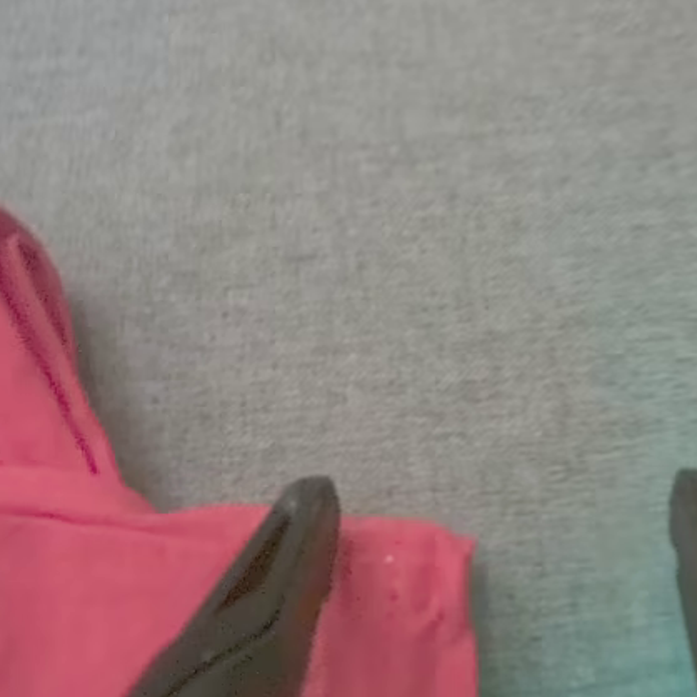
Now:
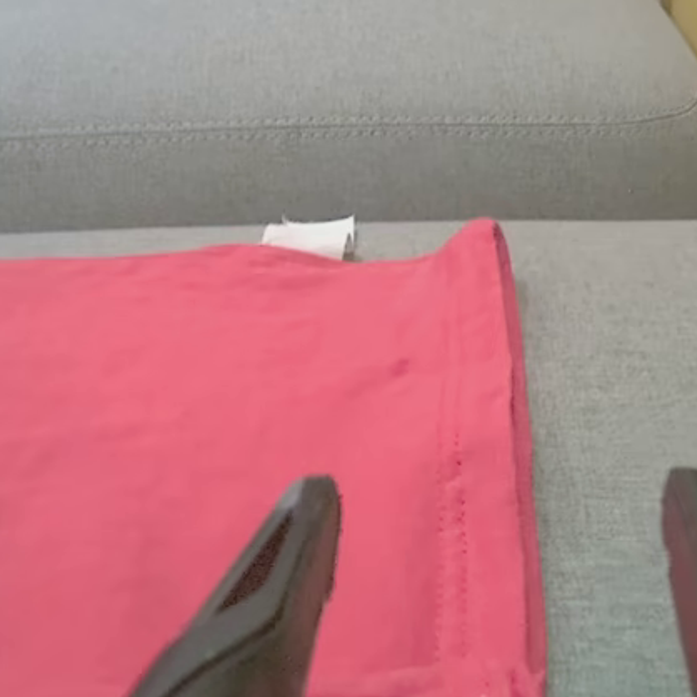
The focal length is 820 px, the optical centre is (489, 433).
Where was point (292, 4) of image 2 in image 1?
out of view
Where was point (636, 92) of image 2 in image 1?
out of view
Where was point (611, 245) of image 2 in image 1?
out of view
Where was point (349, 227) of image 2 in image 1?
out of view
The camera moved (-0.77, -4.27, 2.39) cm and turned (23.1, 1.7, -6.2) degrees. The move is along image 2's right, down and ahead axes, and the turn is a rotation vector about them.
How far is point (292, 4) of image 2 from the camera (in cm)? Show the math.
Match in image 1: out of view, so can't triangulate
Estimated depth ≈ 50.7 cm
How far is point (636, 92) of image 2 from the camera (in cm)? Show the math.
Match in image 1: out of view, so can't triangulate
Estimated depth ≈ 47.7 cm
